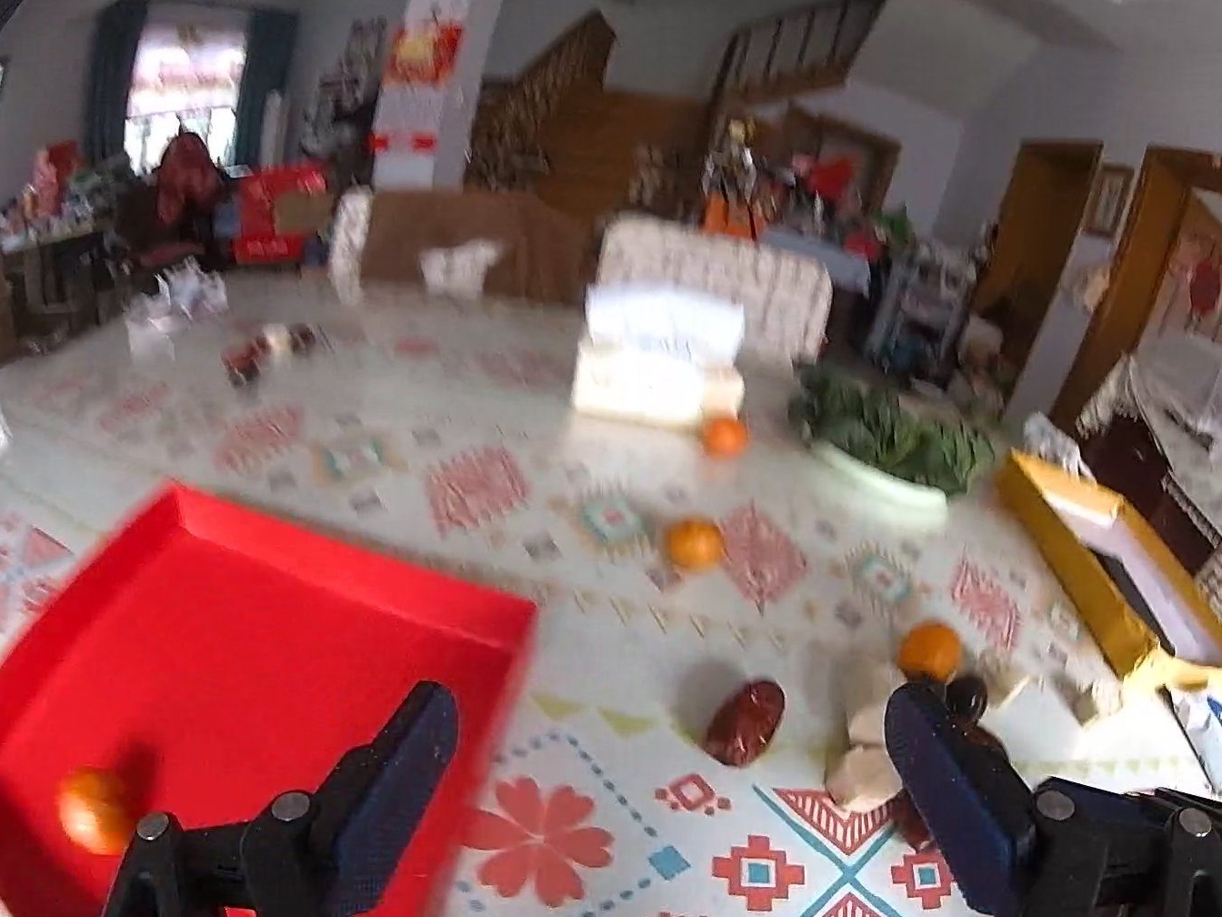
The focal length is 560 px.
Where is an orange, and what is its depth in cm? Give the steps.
Location: (692, 545)
Opposite edges: (666, 544), (723, 544)
Size in pixels = 723 - 666 = 57 px
Actual size ≈ 3.2 cm
Distance from the camera = focal length * actual size / size in pixels = 560 * 3.2 / 57 = 31.4 cm
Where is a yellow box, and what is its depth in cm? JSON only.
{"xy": [1061, 529], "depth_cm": 43.5}
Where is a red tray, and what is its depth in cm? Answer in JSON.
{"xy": [222, 652], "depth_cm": 19.1}
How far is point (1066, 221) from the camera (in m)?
2.342
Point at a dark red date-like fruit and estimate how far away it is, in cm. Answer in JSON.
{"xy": [747, 718], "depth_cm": 21.6}
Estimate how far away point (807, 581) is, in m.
0.343
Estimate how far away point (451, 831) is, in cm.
16.9
